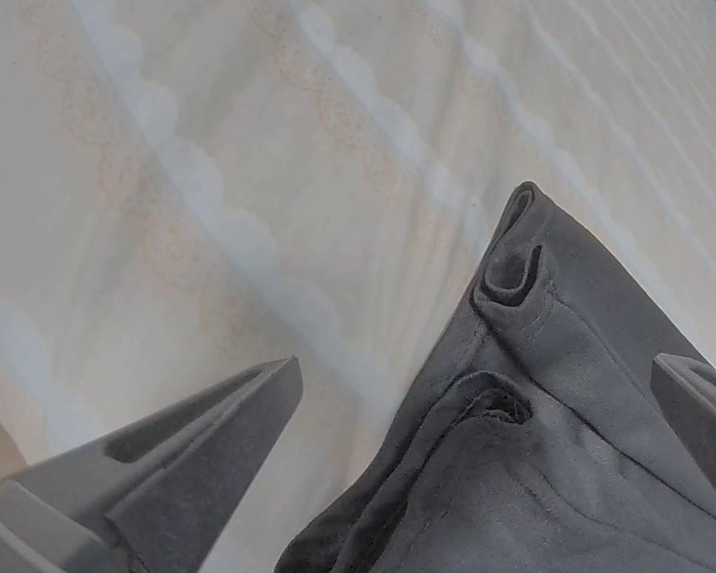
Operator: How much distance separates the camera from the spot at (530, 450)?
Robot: 13.8 cm
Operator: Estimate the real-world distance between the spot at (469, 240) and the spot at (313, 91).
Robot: 8.9 cm
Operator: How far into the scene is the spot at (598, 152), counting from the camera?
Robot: 19.6 cm
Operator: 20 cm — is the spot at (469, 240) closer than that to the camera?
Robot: yep
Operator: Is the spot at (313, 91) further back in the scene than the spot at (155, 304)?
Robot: yep
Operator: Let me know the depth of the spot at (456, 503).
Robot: 12.8 cm
